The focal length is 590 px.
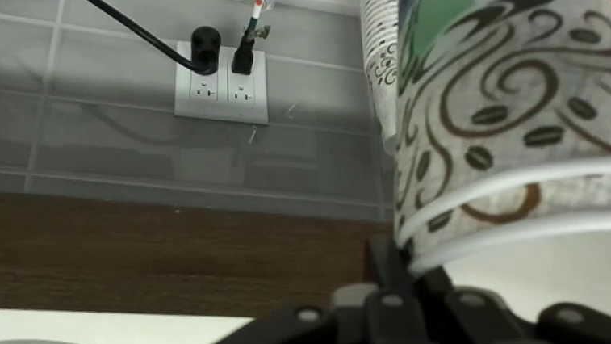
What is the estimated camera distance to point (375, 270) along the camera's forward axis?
5.78 inches

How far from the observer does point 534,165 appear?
0.132 metres

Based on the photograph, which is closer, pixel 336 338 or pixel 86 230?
pixel 336 338

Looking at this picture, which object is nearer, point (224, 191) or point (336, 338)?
point (336, 338)

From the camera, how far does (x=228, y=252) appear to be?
290 millimetres

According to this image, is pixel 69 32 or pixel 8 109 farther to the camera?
pixel 69 32

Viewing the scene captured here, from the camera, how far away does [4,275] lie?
255 mm

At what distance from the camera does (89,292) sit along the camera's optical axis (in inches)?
10.31

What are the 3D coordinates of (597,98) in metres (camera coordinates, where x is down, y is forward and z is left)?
(-0.017, 0.140, -0.067)

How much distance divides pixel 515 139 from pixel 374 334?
0.060 metres

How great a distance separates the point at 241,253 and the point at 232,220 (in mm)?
19

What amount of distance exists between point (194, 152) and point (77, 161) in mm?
132

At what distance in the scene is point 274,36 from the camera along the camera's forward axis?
2.711 feet

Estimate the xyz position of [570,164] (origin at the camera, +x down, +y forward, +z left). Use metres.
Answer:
(-0.001, 0.129, -0.056)

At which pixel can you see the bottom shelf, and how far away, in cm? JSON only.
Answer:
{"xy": [153, 337], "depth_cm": 29.8}

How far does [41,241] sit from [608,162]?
0.235 m

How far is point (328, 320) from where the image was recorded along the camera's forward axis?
0.120 m

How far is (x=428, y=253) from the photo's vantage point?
145mm
